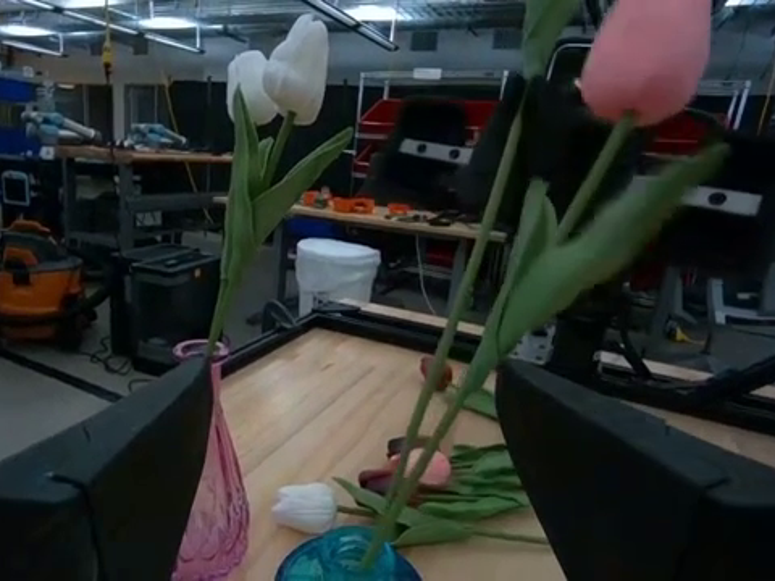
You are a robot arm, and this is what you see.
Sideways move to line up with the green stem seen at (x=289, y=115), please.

Approximately 2.2 cm left.

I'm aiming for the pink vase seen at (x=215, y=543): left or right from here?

Left for the pink vase seen at (x=215, y=543).

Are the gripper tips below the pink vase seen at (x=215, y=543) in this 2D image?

No.

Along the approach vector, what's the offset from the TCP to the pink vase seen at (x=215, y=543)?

16.4 cm in the pointing direction.

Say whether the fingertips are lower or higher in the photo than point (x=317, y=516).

In the photo, the fingertips appear higher than point (x=317, y=516).

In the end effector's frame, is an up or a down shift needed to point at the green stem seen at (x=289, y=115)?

Move the gripper up.

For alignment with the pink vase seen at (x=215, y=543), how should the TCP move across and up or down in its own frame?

It's 7.4 cm left and 20.9 cm down in the gripper's frame.

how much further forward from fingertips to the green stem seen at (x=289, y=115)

Approximately 16.6 cm.

